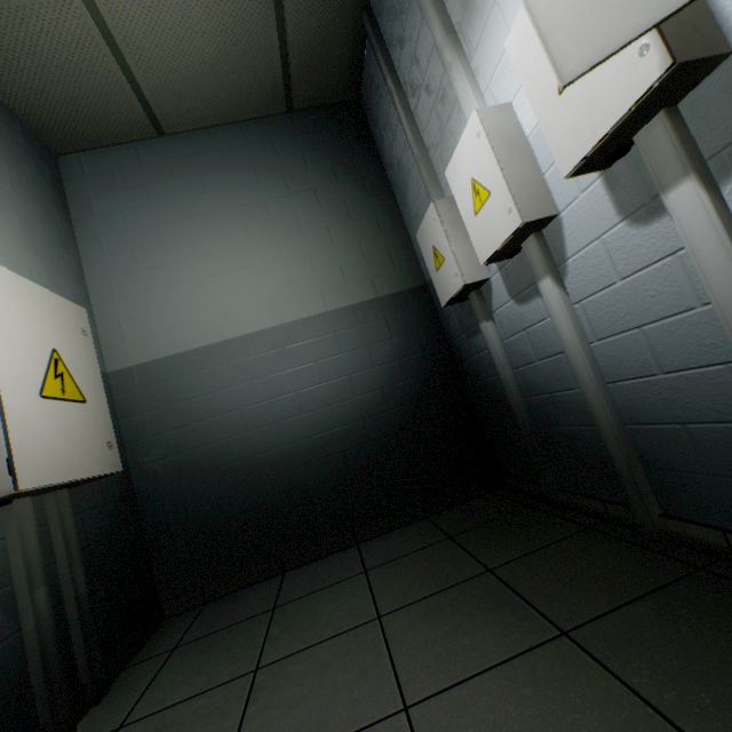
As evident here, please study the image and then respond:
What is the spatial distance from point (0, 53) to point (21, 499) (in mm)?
2404

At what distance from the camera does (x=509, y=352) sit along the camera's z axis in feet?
6.63

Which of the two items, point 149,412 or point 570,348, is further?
point 149,412

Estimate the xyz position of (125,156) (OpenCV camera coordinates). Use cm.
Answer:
(-182, -158, 276)

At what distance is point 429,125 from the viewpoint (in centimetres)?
212

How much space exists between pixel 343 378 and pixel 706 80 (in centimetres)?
217

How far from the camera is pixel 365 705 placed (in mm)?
1051

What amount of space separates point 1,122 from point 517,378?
335 cm

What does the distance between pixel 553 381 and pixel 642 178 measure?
91cm

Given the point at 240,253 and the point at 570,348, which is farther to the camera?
the point at 240,253

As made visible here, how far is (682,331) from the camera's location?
1.09m

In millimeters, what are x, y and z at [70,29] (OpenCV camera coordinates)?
(-1624, -1850, 2010)

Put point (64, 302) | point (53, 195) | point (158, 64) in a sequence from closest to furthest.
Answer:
point (64, 302), point (158, 64), point (53, 195)

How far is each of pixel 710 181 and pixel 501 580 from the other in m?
1.45

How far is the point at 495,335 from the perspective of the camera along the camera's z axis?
6.80ft

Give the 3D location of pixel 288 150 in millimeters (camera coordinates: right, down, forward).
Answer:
(-616, -1721, 2922)

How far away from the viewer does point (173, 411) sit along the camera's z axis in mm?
2480

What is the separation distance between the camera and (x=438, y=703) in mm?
972

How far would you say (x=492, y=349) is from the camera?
210 centimetres

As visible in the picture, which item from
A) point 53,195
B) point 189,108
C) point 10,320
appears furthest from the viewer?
point 189,108

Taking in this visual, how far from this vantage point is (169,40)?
2213mm

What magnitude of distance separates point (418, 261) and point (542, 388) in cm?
148

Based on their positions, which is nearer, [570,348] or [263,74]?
[570,348]
